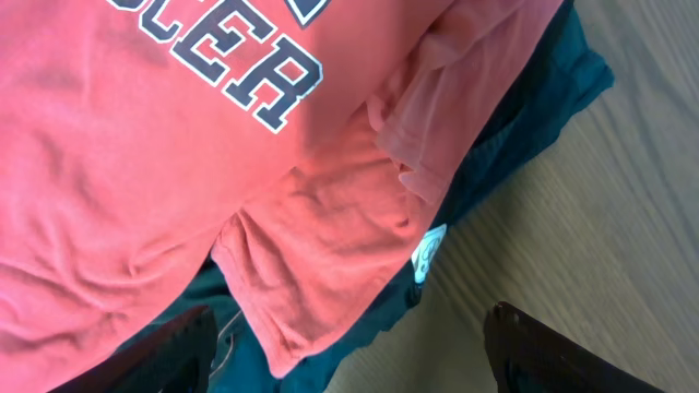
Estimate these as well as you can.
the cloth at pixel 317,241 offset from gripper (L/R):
Left 0.8 inches
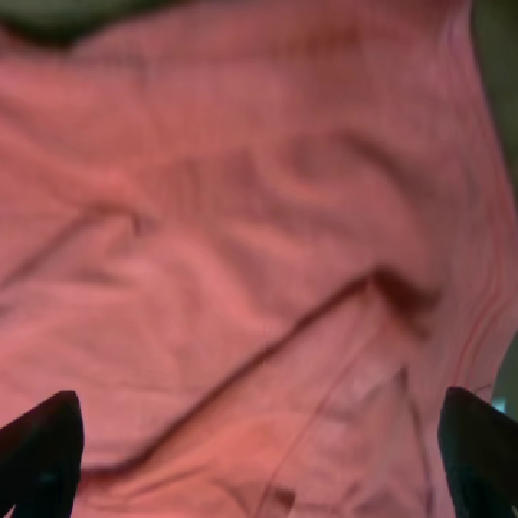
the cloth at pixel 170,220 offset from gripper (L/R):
Left 1.8 inches
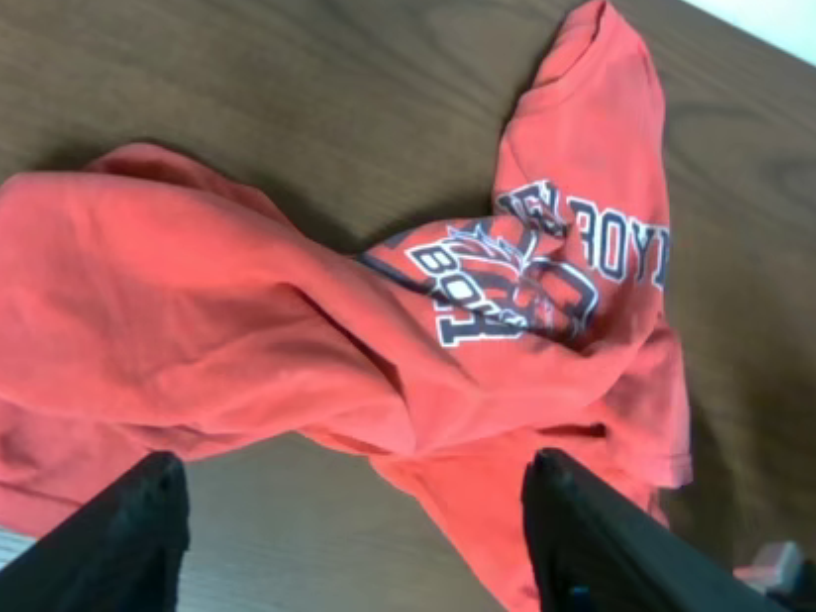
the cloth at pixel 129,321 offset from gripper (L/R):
Left 4.3 inches
